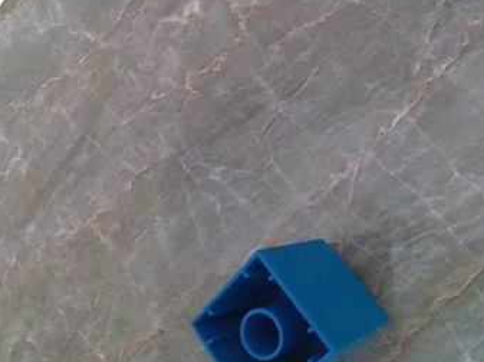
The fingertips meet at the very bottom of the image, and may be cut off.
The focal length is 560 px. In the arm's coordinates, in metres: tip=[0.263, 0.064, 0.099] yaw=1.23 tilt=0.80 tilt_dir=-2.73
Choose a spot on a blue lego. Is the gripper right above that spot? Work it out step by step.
Blue lego: pixel (293, 322)
Going straight down, the gripper lands at: (425, 285)
Gap right in the picture ~ -0.023 m
Gap up in the picture ~ -0.007 m
Picture right, in the arm's axes = (cos(yaw), sin(yaw)) = (cos(1.23), sin(1.23)) = (0.334, 0.942)
Picture up, in the arm's axes = (-sin(yaw), cos(yaw)) = (-0.942, 0.334)
Move = gap right * picture right + gap up * picture up = -0.023 * (0.334, 0.942) + (-0.007) * (-0.942, 0.334) = (-0.001, -0.024) m
New position = tip + move = (0.263, 0.064) + (-0.001, -0.024) = (0.262, 0.040) m
Distance to move = sqrt((-0.001)**2 + (-0.024)**2) = 0.024 m
Lined up (within 0.02 m)? 0.024 >= 0.02, so no
